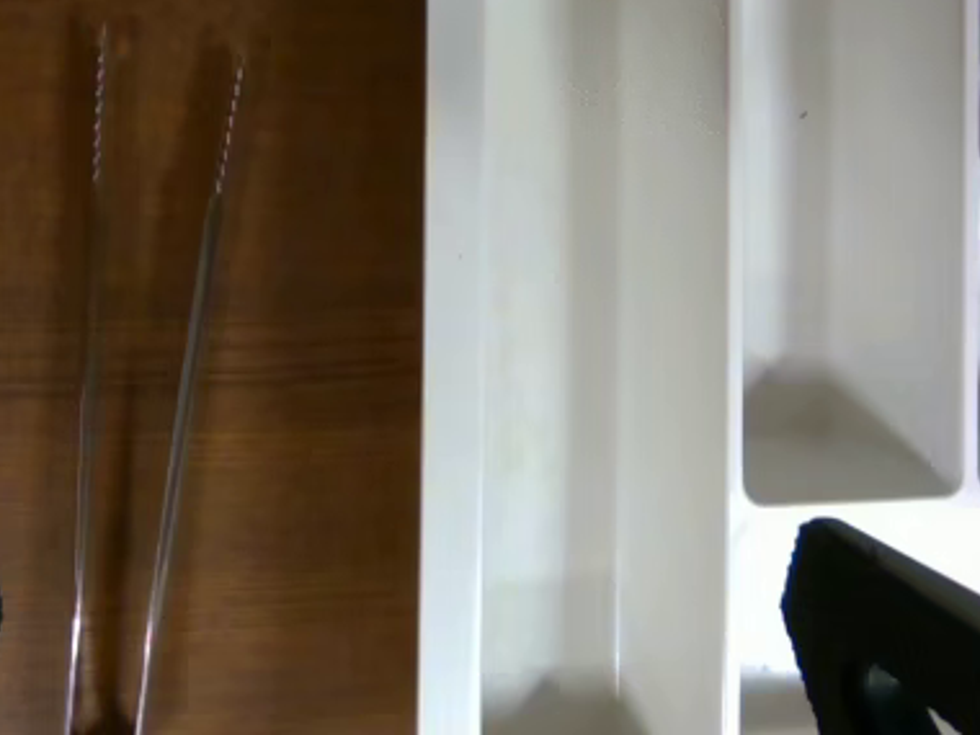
### Where should a robot be, left or right of the thin metal utensil at <215, 205>, to pull it away from the side edge of the picture it's nearest?
Right

### Suppose the thin metal utensil at <215, 205> stays put and the gripper edges left from the camera's view. Does the gap between them shrink?
Yes

